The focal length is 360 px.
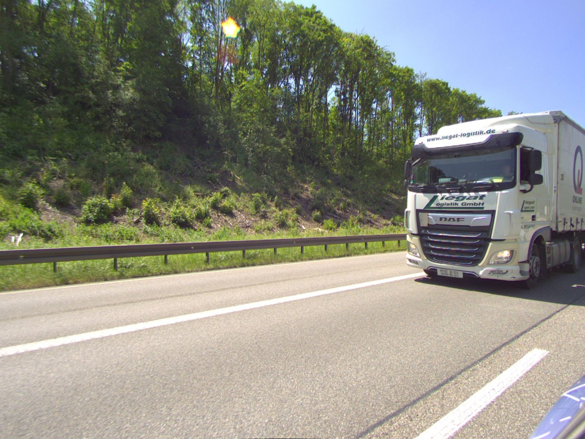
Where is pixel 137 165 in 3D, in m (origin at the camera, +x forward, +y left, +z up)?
(27.17, 11.75, 3.97)

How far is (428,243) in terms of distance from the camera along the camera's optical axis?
857 cm

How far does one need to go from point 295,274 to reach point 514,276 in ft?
15.7

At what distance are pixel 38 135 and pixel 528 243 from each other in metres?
27.4

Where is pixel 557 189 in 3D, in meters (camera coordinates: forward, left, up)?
(8.88, -6.36, 0.69)

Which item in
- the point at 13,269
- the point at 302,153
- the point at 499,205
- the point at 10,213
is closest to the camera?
the point at 499,205

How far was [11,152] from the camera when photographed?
2226cm

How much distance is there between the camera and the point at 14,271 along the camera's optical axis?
7992 mm

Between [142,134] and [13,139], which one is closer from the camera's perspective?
[13,139]

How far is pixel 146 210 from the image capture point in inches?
761

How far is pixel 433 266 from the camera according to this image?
841 centimetres

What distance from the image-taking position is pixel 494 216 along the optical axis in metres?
7.45

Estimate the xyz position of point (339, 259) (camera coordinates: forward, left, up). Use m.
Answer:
(12.79, -1.62, -1.36)

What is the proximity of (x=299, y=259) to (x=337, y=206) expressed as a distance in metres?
23.1

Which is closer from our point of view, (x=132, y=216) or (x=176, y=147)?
(x=132, y=216)

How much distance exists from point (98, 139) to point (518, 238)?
30.8 metres

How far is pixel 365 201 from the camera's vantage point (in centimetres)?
4104

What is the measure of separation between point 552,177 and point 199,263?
30.6ft

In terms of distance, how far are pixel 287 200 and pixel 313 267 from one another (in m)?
20.9

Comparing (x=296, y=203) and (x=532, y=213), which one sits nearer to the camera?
(x=532, y=213)

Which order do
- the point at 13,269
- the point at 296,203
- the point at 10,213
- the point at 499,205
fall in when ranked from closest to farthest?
1. the point at 499,205
2. the point at 13,269
3. the point at 10,213
4. the point at 296,203

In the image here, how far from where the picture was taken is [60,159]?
79.2ft

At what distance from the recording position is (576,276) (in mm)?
9618
